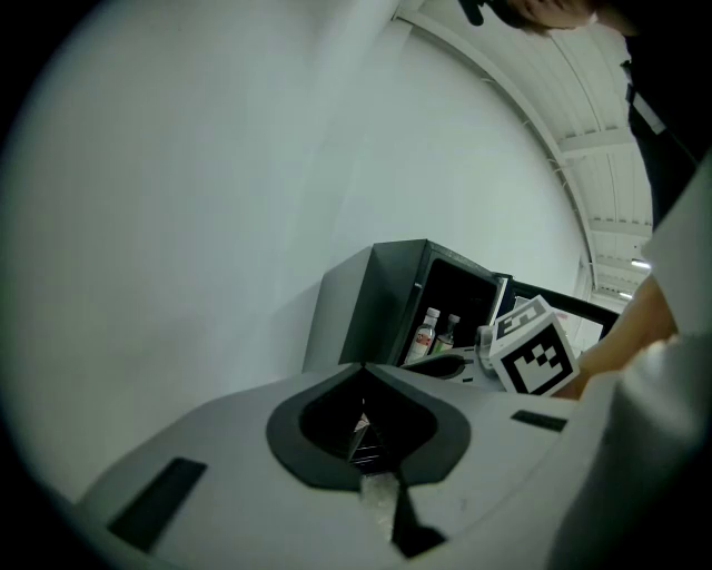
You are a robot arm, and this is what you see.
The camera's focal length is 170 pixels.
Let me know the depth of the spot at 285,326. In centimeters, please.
Looks like 59.5 centimeters.
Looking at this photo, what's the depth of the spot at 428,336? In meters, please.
0.502 meters from the camera.
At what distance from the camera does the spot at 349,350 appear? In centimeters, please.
The spot at 349,350 sits about 66.9 centimeters away.
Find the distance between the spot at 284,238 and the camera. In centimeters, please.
Estimated at 52.9 centimeters.
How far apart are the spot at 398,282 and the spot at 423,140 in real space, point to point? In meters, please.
I get 0.749 meters.
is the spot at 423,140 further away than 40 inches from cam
no
